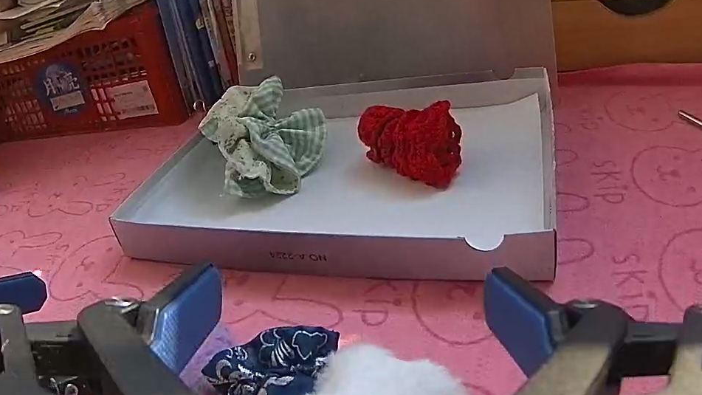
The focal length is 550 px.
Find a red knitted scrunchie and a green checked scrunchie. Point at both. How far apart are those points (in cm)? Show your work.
Red knitted scrunchie: at (413, 145), depth ≈ 37.0 cm
Green checked scrunchie: at (269, 145), depth ≈ 40.9 cm
Gap across the image ≈ 10.4 cm
Depth gap = 40.9 - 37.0 = 3.9 cm
Distance = sqrt(gap across the image^2 + depth gap^2) = sqrt(10.4^2 + 3.9^2) = 11.1 cm
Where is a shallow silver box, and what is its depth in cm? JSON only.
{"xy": [335, 255], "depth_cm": 30.4}
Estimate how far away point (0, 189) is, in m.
0.548
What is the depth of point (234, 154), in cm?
41.1
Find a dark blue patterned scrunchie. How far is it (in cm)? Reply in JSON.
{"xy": [272, 370], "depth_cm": 21.2}
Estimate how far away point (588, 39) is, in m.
0.473
